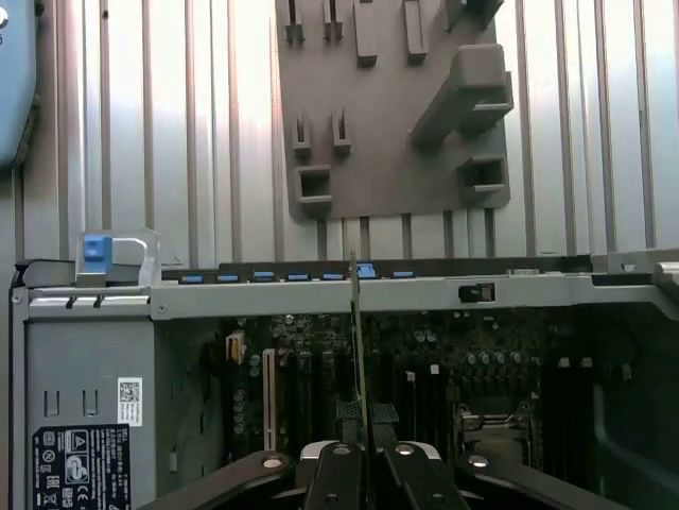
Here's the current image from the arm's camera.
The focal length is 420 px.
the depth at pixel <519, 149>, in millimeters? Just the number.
402
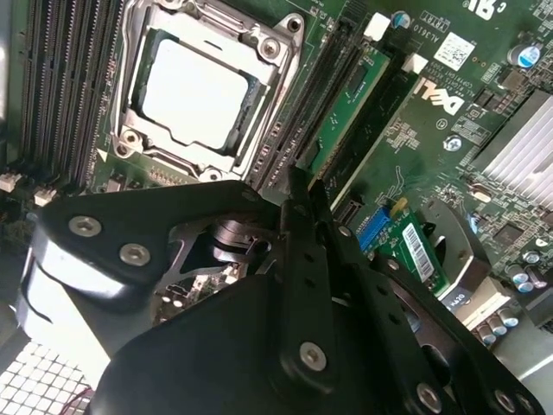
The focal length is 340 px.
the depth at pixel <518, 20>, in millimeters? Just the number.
138
